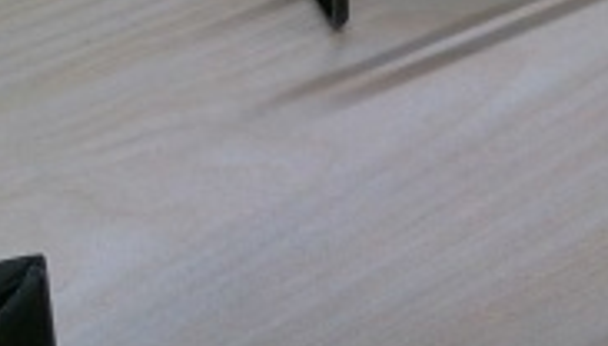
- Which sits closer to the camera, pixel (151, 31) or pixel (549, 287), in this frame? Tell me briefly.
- Pixel (549, 287) is the nearer one.
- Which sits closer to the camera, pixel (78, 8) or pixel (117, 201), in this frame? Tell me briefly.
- Pixel (117, 201) is the nearer one.
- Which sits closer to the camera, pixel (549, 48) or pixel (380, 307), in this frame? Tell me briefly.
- Pixel (380, 307) is the nearer one.
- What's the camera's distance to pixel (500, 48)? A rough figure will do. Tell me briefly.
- I'd estimate 19 cm.
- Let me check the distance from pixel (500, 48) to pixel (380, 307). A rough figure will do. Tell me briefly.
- About 8 cm.
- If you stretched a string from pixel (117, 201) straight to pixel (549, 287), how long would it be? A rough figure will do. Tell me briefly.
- ~10 cm
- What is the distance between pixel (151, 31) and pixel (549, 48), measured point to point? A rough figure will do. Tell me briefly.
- I get 11 cm.
